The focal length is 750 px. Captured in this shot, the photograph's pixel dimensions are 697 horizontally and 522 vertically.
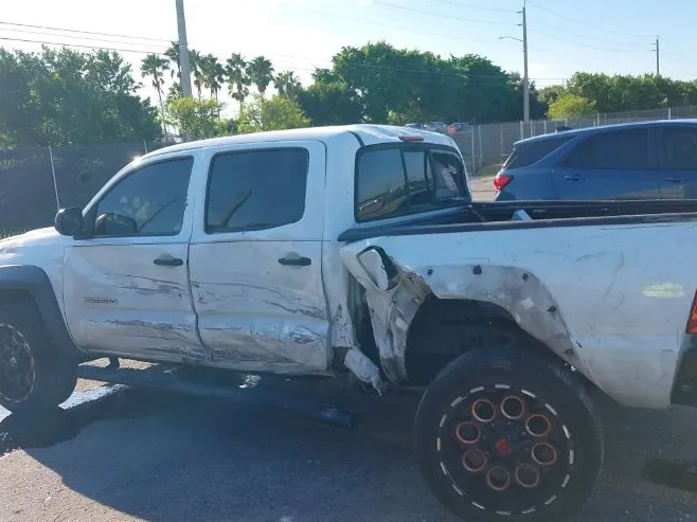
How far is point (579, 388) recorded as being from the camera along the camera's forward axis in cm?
339

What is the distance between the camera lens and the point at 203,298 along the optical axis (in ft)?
15.2

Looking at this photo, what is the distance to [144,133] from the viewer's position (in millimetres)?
47045

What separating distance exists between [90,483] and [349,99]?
201 ft

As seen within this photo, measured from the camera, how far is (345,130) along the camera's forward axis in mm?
4456

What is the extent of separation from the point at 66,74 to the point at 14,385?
44213 millimetres

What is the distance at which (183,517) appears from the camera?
3.95 metres

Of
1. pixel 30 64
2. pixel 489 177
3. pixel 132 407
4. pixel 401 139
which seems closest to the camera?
pixel 401 139

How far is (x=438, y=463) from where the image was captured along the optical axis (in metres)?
3.58

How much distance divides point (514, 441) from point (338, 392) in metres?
2.33

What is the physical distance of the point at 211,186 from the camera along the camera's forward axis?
4.74 metres

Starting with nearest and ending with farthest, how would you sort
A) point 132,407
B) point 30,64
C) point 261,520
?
point 261,520 → point 132,407 → point 30,64

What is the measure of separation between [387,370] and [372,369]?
87 mm

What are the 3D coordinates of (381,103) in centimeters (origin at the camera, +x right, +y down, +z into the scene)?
(296, -1396, 6600)

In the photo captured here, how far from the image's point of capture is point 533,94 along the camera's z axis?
251 ft

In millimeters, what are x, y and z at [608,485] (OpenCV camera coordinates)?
(1369, 1182, 3890)

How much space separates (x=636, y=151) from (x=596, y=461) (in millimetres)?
6194

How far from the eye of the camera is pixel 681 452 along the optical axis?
422 cm

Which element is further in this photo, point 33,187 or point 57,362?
point 33,187

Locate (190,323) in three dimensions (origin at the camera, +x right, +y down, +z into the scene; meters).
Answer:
(-0.99, 0.39, 4.73)

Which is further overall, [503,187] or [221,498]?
[503,187]

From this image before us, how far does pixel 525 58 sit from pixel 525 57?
7 cm

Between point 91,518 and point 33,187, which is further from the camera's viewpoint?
point 33,187
